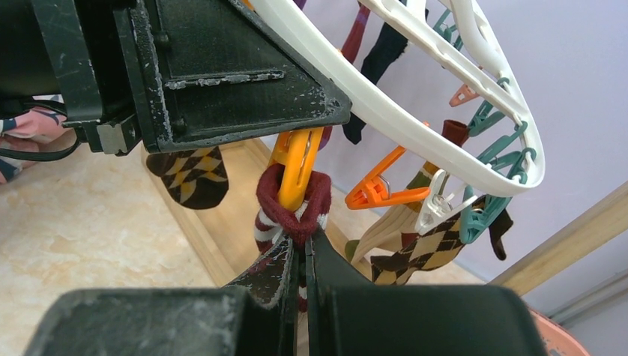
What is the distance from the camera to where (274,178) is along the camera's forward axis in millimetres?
150

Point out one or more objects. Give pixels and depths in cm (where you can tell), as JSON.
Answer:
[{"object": "maroon sock", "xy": [315, 195], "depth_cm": 14.5}, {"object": "white hanger", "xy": [416, 118]}, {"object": "orange clip", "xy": [296, 167], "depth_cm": 14.7}, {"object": "argyle sock", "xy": [187, 175]}]

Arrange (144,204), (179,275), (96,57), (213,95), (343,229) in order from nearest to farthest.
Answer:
1. (96,57)
2. (213,95)
3. (179,275)
4. (144,204)
5. (343,229)

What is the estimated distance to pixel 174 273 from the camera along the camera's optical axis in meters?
0.493

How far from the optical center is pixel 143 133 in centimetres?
11.3

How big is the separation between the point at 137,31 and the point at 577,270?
84.6 centimetres

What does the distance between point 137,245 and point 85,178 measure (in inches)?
6.67

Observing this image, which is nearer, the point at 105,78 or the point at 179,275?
the point at 105,78

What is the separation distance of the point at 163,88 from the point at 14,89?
5.2 centimetres

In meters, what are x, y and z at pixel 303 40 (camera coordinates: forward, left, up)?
(0.141, 0.004, 0.060)

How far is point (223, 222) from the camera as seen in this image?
0.589 metres

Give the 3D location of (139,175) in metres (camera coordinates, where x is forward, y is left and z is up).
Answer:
(0.603, 0.326, 0.006)

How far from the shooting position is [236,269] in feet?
1.740

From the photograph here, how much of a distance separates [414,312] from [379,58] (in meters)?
0.439

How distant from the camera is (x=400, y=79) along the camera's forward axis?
2.161ft

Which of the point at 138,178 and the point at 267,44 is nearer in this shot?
the point at 267,44

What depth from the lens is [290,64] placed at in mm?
133

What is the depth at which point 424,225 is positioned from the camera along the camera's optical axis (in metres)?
0.241
